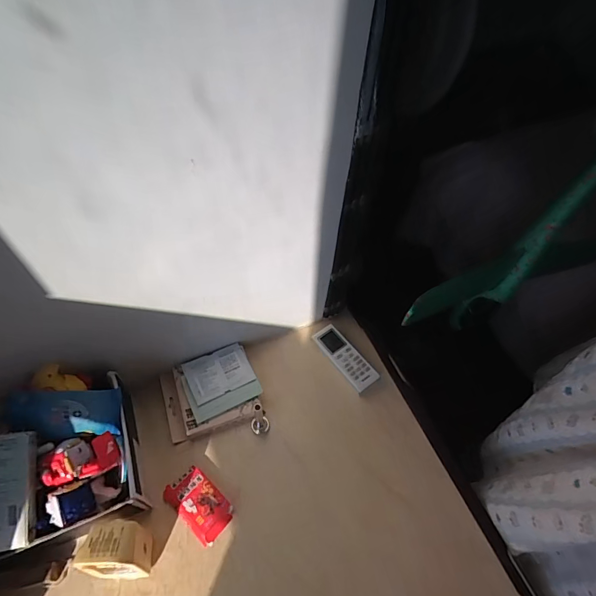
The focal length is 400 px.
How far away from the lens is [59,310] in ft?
1.588

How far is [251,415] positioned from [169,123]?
411 millimetres

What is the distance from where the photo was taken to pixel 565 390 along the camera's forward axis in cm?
48.2

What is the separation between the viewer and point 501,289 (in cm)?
62.0

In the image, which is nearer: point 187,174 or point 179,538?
point 187,174

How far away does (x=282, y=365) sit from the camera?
0.637 m

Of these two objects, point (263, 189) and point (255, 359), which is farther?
point (255, 359)

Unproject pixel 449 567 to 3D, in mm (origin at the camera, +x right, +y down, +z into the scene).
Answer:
(190, 337, 494)

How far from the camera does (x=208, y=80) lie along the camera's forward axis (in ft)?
0.881

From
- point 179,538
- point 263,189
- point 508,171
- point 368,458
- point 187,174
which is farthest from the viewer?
point 508,171

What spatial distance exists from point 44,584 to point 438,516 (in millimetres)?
489

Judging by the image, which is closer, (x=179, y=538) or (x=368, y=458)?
(x=179, y=538)

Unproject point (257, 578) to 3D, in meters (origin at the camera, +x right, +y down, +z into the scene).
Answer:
(-0.050, 0.344, 0.486)

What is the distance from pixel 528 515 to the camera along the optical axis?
458 millimetres

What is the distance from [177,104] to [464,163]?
37.15 inches

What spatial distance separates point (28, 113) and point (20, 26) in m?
0.058

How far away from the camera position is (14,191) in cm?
31.0

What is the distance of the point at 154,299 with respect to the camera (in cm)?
47.4

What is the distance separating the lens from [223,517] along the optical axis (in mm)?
510

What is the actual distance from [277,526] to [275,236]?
1.249 feet

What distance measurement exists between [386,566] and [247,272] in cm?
41.2

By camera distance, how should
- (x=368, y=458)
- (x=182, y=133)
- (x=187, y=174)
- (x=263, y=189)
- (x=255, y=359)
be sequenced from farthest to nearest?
(x=255, y=359) > (x=368, y=458) > (x=263, y=189) > (x=187, y=174) > (x=182, y=133)

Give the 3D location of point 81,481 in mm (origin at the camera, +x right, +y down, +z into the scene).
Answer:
(-248, 210, 452)
